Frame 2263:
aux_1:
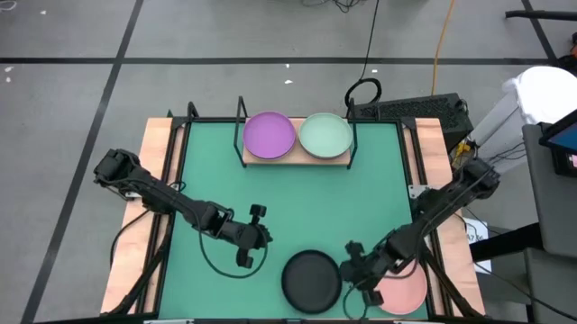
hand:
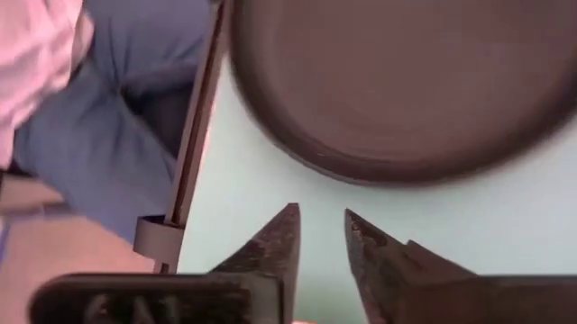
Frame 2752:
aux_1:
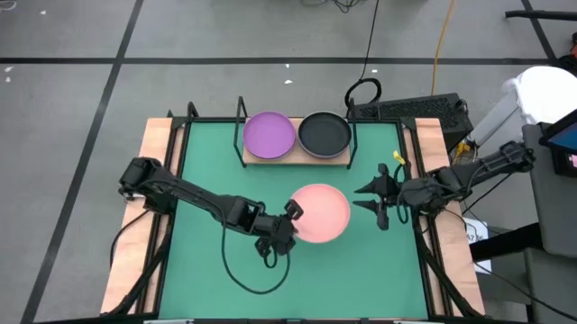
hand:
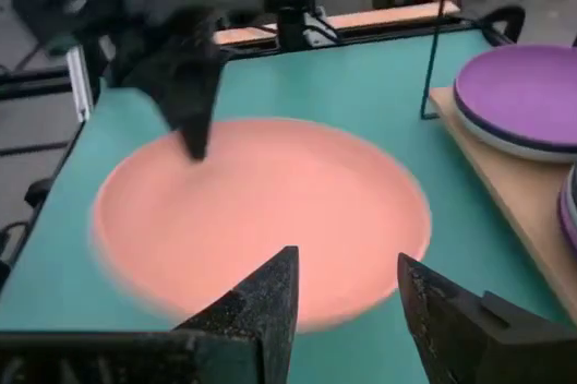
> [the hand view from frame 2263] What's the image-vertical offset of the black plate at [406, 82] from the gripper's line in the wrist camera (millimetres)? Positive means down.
-40
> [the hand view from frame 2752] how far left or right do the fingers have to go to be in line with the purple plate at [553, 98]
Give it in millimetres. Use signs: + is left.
-258
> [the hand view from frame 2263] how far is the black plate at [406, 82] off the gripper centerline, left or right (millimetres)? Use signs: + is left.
-57
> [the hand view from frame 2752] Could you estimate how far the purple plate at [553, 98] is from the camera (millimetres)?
387
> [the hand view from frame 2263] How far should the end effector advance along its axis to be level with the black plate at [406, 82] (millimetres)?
79
